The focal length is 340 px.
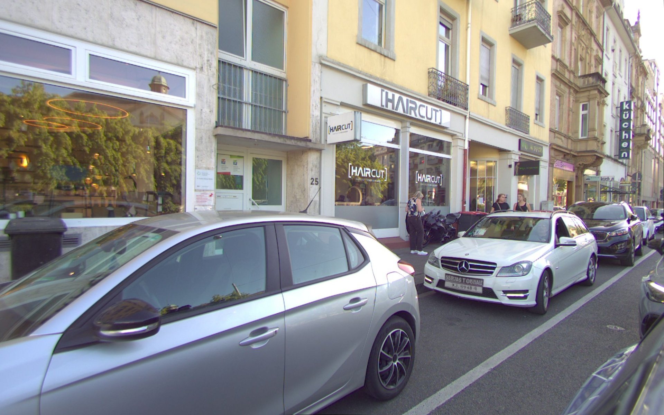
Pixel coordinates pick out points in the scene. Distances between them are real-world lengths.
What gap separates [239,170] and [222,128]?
1.56 meters

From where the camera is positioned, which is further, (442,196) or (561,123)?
(561,123)

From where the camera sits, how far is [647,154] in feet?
133

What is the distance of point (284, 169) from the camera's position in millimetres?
8309

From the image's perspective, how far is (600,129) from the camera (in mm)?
21789

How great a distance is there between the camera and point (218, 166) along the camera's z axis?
7.22 meters

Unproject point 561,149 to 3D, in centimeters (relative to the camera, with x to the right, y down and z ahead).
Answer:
(1311, -293, 1922)

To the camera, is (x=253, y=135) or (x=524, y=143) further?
(x=524, y=143)

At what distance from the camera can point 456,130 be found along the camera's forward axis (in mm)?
11818

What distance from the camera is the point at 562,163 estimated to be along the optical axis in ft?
63.2

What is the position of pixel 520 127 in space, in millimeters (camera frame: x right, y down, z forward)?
(8643, -3272, 15338)

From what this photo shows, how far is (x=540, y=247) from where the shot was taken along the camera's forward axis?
202 inches

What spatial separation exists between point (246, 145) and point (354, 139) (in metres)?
2.41

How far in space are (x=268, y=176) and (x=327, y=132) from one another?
2.00 m

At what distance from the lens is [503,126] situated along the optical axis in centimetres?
1417

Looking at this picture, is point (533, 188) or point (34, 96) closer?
point (34, 96)

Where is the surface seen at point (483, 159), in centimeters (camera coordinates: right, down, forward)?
(765, -208, 1687)

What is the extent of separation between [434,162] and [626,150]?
25.2 metres

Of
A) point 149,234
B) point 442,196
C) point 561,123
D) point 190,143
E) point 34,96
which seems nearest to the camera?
point 149,234

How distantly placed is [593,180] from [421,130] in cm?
2017

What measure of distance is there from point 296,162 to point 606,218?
8665 mm

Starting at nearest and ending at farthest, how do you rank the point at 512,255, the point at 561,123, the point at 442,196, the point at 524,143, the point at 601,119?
1. the point at 512,255
2. the point at 442,196
3. the point at 524,143
4. the point at 561,123
5. the point at 601,119

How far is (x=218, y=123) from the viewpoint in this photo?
6337 millimetres
